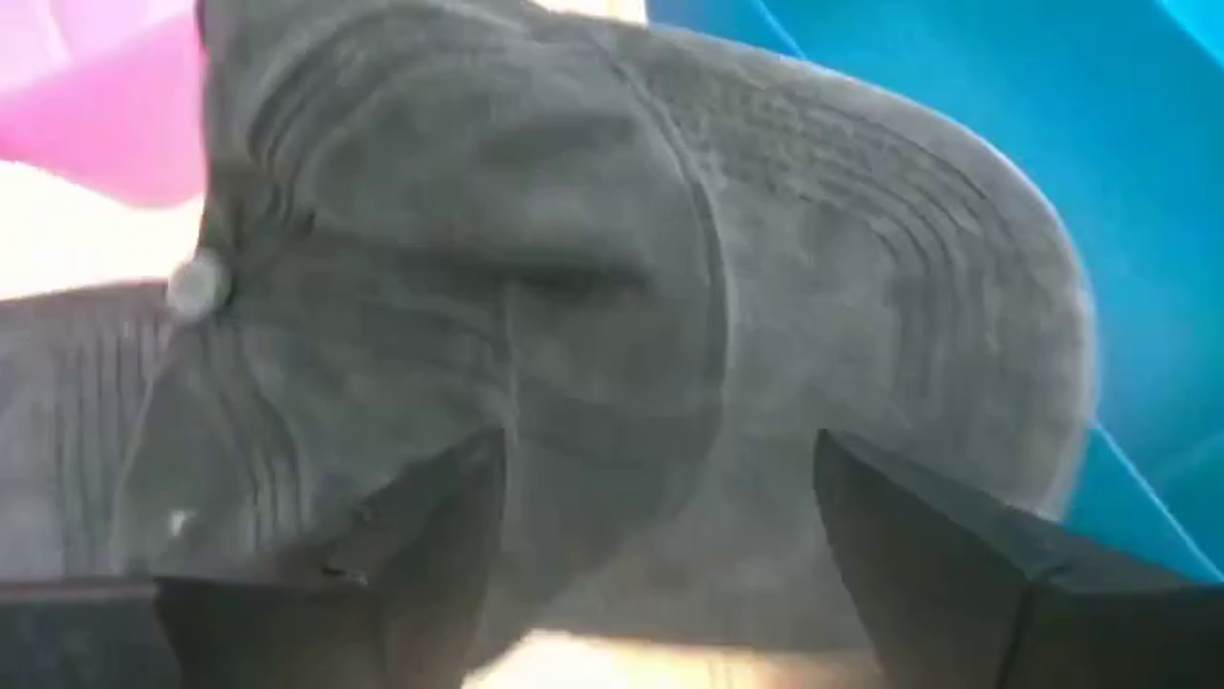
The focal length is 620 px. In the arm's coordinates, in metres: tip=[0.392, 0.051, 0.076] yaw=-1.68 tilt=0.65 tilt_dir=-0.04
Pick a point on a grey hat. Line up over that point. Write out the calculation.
Grey hat: at (605, 238)
Where the gripper would land: (663, 463)
Offset right in the image ≈ -0.011 m
Offset up in the image ≈ 0.042 m
Image right, in the arm's axes = (cos(yaw), sin(yaw)) = (cos(-1.68), sin(-1.68)) = (-0.109, -0.994)
Image up, in the arm's axes = (-sin(yaw), cos(yaw)) = (0.994, -0.109)
Move = offset right × image right + offset up × image up = -0.011 × (-0.109, -0.994) + 0.042 × (0.994, -0.109) = (0.043, 0.006) m
Target = tip + move = (0.392, 0.051) + (0.043, 0.006) = (0.435, 0.057) m
Length of the move = √(0.043² + 0.006²) = 0.043 m
Lined up already (within 0.02 m)? 0.043 ≥ 0.02, so no
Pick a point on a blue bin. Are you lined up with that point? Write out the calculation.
Blue bin: at (1081, 79)
Where the gripper would land: (663, 463)
Offset right in the image ≈ 0.157 m
Offset up in the image ≈ 0.143 m
Image right, in the arm's axes = (cos(yaw), sin(yaw)) = (cos(-1.68), sin(-1.68)) = (-0.109, -0.994)
Image up, in the arm's axes = (-sin(yaw), cos(yaw)) = (0.994, -0.109)
Move = offset right × image right + offset up × image up = 0.157 × (-0.109, -0.994) + 0.143 × (0.994, -0.109) = (0.125, -0.172) m
Target = tip + move = (0.392, 0.051) + (0.125, -0.172) = (0.517, -0.121) m
Length of the move = √(0.125² + (-0.172)²) = 0.213 m
Lined up (within 0.02 m)? 0.213 ≥ 0.02, so no
